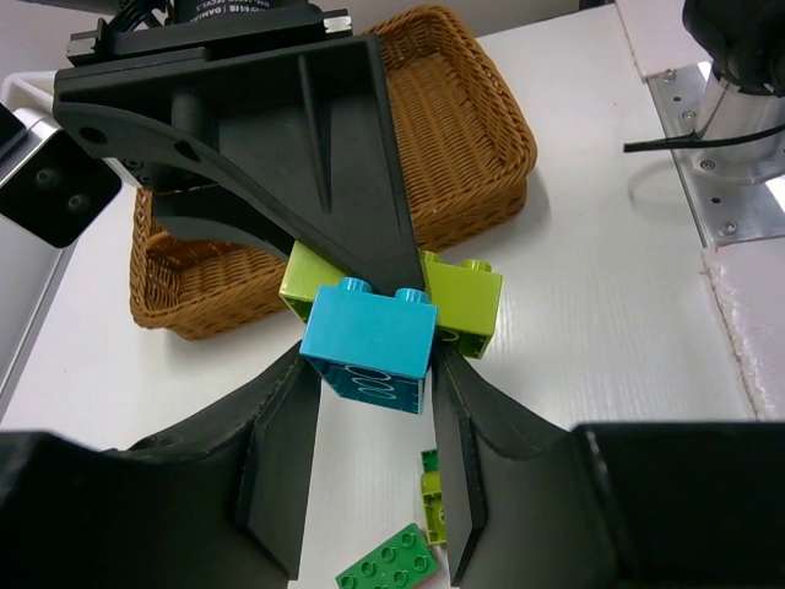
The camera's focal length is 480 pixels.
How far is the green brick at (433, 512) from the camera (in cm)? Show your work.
True span: about 4.4 cm
Opposite edges: (429, 473), (437, 543)
Span in pixels = sqrt((437 - 429)^2 + (543 - 473)^2) = 70 px
Depth = focal length * true span / span in pixels = 480 * 4.4 / 70 = 30.2 cm
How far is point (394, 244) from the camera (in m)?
0.136
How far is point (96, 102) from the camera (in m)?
0.146
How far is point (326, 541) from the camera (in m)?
0.353
